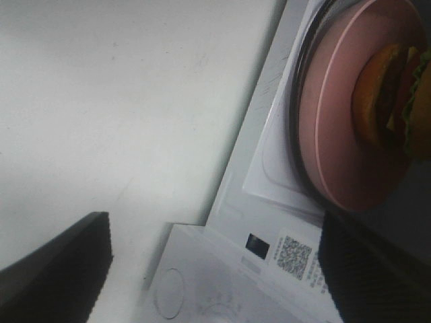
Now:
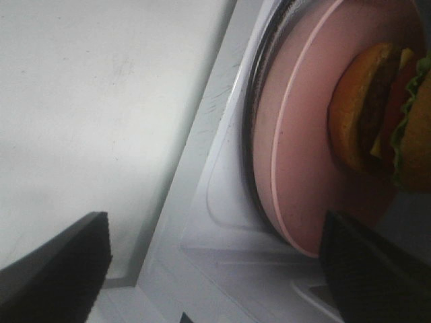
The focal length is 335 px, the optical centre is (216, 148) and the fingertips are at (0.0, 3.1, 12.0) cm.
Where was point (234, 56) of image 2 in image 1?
[282, 52]
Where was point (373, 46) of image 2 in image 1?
[386, 46]
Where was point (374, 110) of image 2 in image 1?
[389, 93]
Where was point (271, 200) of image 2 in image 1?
[315, 161]
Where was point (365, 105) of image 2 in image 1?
[381, 90]
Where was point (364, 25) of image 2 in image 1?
[379, 31]
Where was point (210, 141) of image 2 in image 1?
[266, 114]
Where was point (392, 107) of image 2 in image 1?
[402, 89]
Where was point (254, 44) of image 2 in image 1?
[298, 42]
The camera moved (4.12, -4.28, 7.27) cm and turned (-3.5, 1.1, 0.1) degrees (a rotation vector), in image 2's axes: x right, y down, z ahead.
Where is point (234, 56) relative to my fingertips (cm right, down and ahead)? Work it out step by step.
In image 1: (282, 52)
Lens distortion: small
Corrected for the turn = (282, 52) rotated by (3.5, -1.1, -0.1) degrees = (276, 30)
Shift in x = 276 - 234 = 42 px
Pixels from centre = 276 - 216 = 60 px
Depth = (focal length * move right - pixels from centre * move ahead) / shift = (335 * 4.12 - 60 * 7.27) / 42 = (1380.2 - 436.2) / 42 = 944 / 42 = 22.5 cm
Right of the camera = (x - centre x) * depth / focal length = (234 - 216) * 22.5 / 335 = 1.2 cm
Down from the camera = (y - centre y) * depth / focal length = (56 - 148) * 22.5 / 335 = -6.2 cm
From the fingertips = (right, down, depth) - fingertips = (1.2, -6.2, 22.5) - (0.0, 3.1, 12.0) = (1.2, -9.3, 10.5) cm
Between the fingers? no
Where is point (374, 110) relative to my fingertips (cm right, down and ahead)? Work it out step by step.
In image 1: (389, 93)
Lens distortion: small
Corrected for the turn = (389, 93) rotated by (3.5, -1.1, -0.1) degrees = (383, 72)
Shift in y = 72 - 110 = -38 px
Pixels from centre = 72 - 148 = -76 px
Depth = (focal length * move down - pixels from centre * move ahead) / shift = (335 * (-4.28) - (-76) * 7.27) / (-38) = (-1433.8 - (-552.52)) / (-38) = -881.28 / (-38) = 23.2 cm
Right of the camera = (x - centre x) * depth / focal length = (374 - 216) * 23.2 / 335 = 10.9 cm
Down from the camera = (y - centre y) * depth / focal length = (110 - 148) * 23.2 / 335 = -2.6 cm
From the fingertips = (right, down, depth) - fingertips = (10.9, -2.6, 23.2) - (0.0, 3.1, 12.0) = (10.9, -5.7, 11.2) cm
Between the fingers? no
